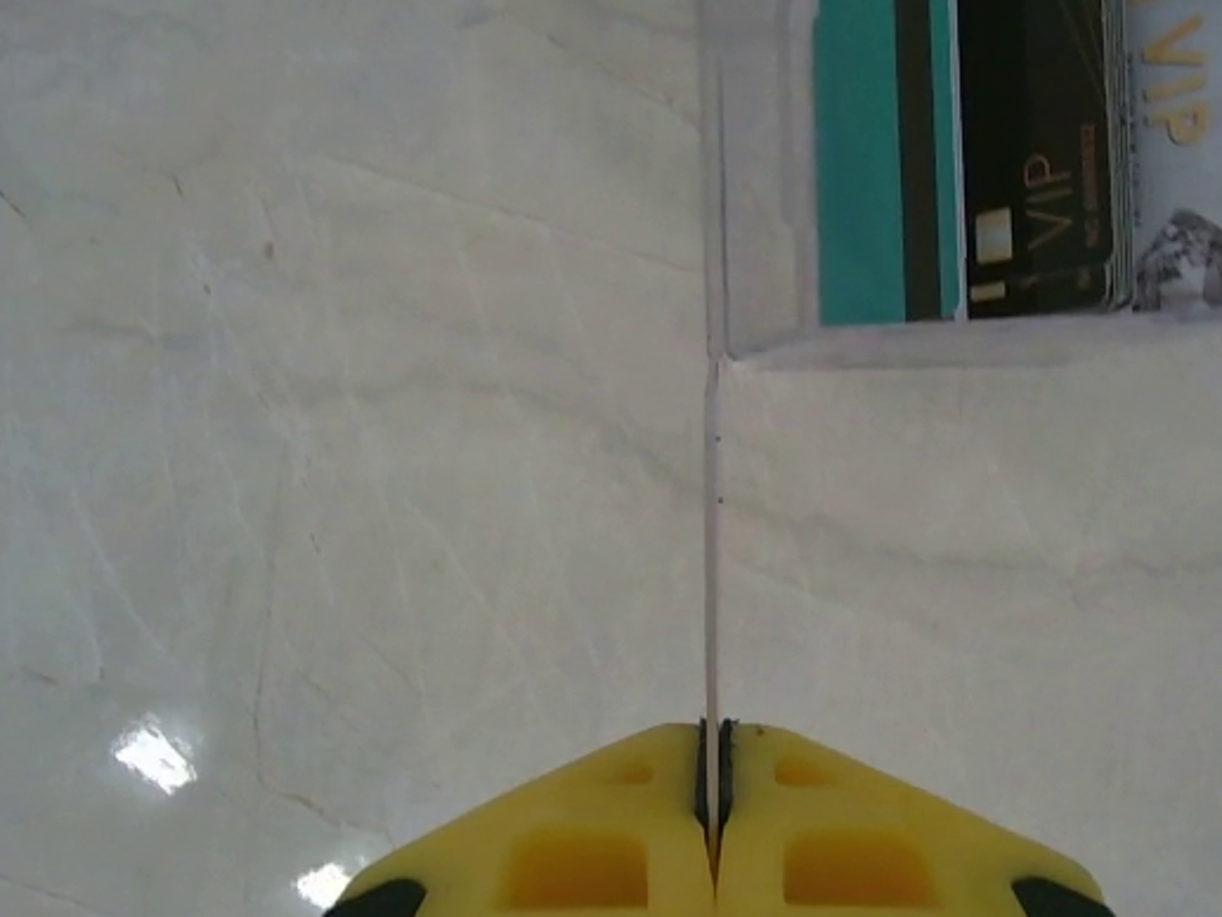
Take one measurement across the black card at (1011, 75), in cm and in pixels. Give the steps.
True size ≈ 3.1 cm
Edges: (960, 78), (1106, 72)
Size in the image = sqrt((1106 - 960)^2 + (78 - 72)^2) = 146 px
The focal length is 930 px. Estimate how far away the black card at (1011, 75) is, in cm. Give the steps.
Distance from the camera = focal length * true size / size in the image = 930 * 3.1 / 146 = 19.7 cm
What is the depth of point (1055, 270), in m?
0.194
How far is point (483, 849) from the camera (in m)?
0.066
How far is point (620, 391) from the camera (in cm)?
24.3
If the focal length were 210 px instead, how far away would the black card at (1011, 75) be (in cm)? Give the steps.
Distance from the camera = focal length * true size / size in the image = 210 * 3.1 / 146 = 4.5 cm
